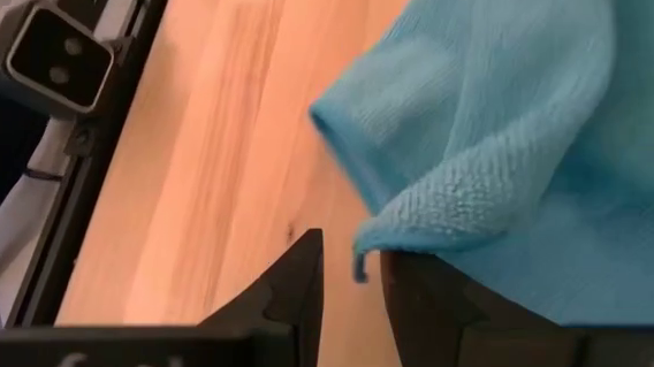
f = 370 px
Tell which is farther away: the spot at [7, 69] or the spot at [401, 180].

spot at [7, 69]

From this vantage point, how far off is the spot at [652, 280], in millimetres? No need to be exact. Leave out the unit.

97

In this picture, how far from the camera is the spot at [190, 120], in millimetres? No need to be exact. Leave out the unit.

192

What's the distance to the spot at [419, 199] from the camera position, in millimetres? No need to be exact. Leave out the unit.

94

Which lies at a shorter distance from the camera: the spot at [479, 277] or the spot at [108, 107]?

spot at [479, 277]

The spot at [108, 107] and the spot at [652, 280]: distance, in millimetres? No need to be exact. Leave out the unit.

249

